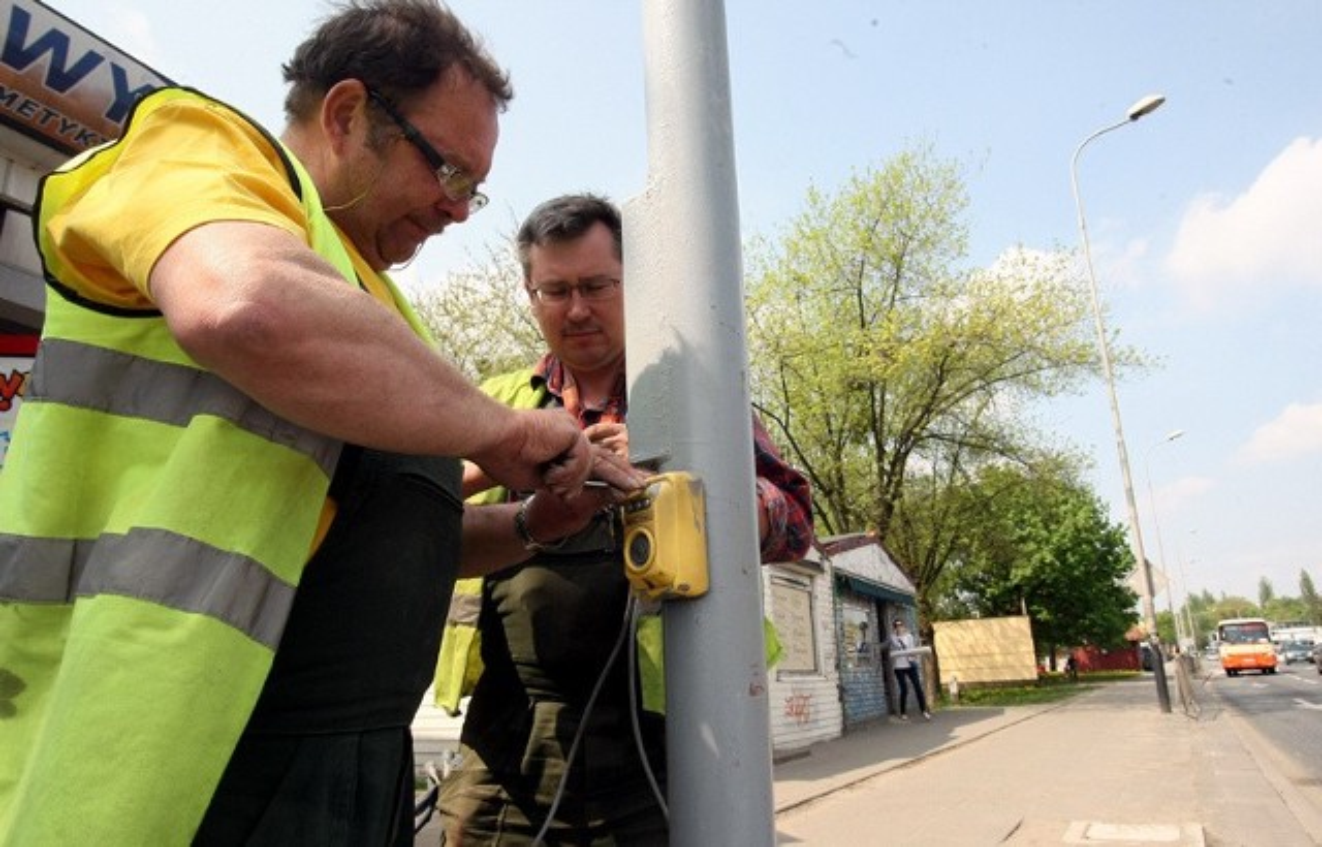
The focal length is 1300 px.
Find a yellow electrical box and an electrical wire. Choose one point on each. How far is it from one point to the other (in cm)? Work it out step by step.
Yellow electrical box: pixel (666, 538), depth: about 153.0 cm
Electrical wire: pixel (635, 705), depth: about 174.9 cm
Offset across the image: about 24.8 cm
Depth offset = 174.9 - 153.0 = 21.9 cm
Total distance = sqrt(offset across the image^2 + depth offset^2) = sqrt(24.8^2 + 21.9^2) = 33.1 cm
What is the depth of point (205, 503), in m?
1.20
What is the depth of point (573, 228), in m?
2.04
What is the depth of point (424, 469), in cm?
143.7
